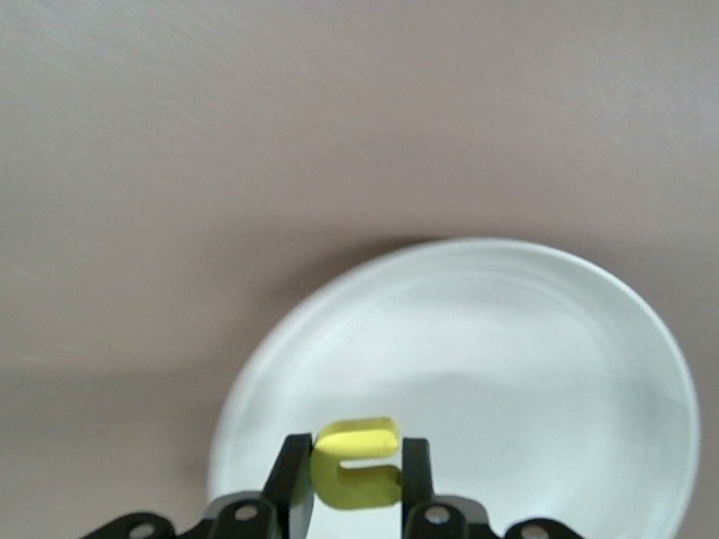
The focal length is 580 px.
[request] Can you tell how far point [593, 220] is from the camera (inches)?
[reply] The depth is 9.3 inches.
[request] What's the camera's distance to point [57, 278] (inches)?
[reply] I'd estimate 8.7 inches.
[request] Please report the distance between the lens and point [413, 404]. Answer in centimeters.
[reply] Its depth is about 23.8 centimeters.
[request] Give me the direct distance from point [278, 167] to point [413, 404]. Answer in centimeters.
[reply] I'd say 11.0 centimeters.
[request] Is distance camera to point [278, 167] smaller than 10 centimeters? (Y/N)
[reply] N
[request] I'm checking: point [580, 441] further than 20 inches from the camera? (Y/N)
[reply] N
